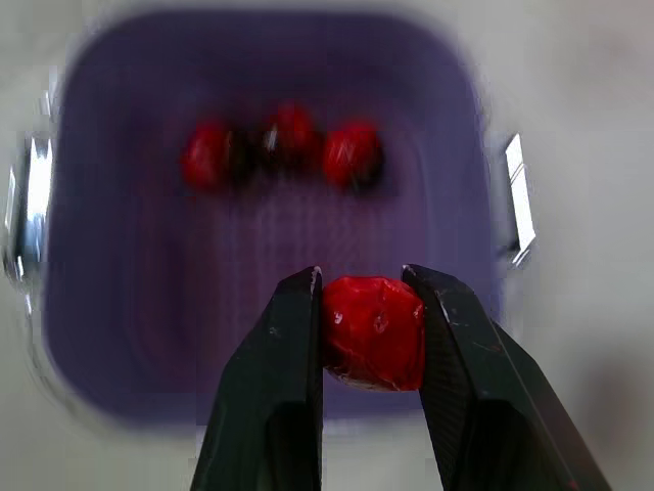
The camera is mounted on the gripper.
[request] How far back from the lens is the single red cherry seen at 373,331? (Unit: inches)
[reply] 3.0 inches
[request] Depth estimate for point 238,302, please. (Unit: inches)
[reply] 7.2 inches
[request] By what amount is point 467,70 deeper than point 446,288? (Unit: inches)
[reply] 2.7 inches
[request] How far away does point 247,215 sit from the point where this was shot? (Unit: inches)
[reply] 7.5 inches
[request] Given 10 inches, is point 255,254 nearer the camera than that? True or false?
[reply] true
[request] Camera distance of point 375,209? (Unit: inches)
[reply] 7.6 inches
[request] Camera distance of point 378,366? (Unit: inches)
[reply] 3.0 inches
